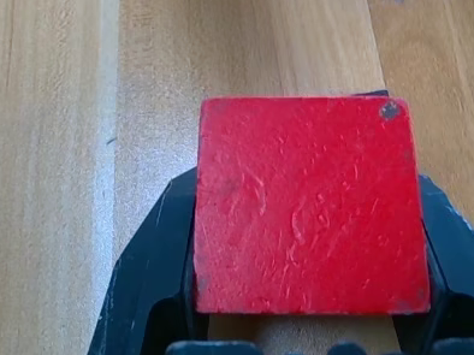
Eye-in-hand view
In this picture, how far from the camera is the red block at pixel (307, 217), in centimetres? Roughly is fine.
9

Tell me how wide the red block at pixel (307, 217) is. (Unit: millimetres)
44

